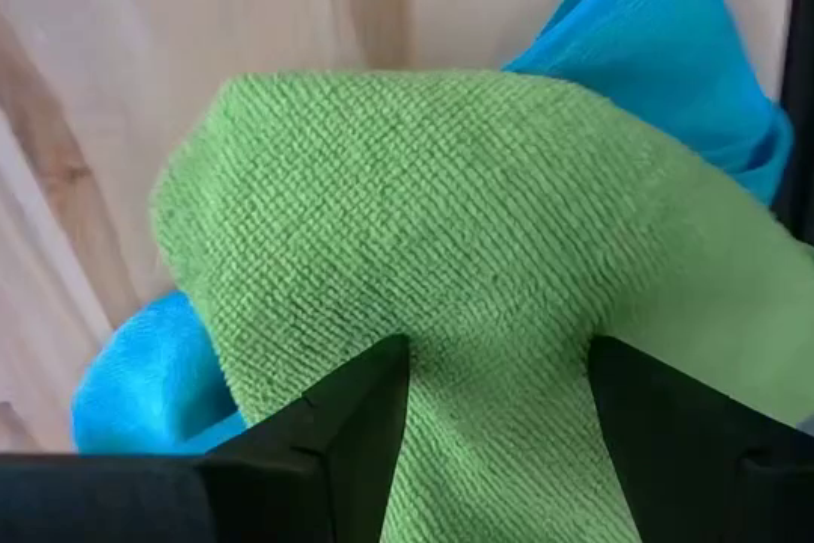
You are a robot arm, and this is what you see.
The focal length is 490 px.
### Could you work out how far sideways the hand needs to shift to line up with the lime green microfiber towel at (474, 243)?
Left: 0.8 centimetres.

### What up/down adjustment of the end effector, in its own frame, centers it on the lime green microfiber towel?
Up: 2.7 centimetres.

